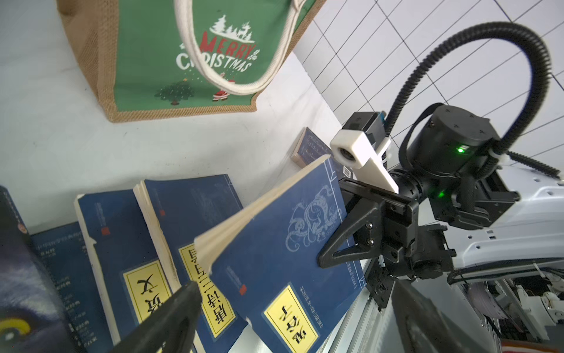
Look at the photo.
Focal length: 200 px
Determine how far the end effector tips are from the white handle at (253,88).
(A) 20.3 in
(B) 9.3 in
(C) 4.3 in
B
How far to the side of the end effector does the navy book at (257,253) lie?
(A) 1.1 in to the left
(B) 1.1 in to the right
A
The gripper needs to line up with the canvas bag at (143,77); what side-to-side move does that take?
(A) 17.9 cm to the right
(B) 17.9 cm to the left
B
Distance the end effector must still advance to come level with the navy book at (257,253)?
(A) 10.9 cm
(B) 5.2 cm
B
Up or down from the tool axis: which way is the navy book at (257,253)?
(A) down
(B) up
A
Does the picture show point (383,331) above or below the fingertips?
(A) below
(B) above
A
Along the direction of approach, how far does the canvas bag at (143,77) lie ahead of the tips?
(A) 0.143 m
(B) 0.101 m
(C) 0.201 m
C
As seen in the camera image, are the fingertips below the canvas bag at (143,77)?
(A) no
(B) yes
B
